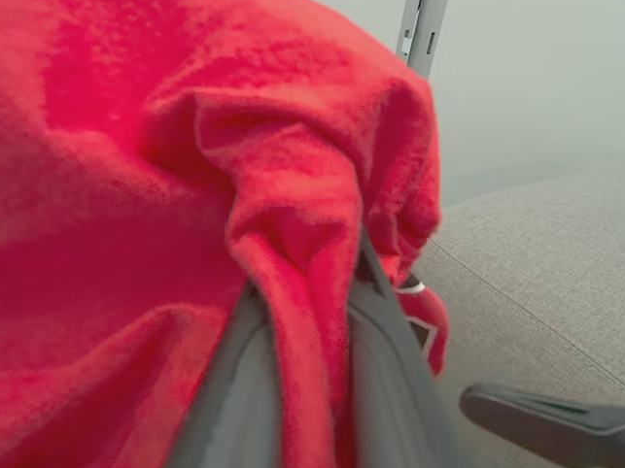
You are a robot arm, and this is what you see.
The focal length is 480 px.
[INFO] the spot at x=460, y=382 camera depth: 466 millimetres.
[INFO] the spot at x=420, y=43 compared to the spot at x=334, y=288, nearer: The spot at x=334, y=288.
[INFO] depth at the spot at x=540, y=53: 912 millimetres.
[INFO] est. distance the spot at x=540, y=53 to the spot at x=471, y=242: 610 millimetres.
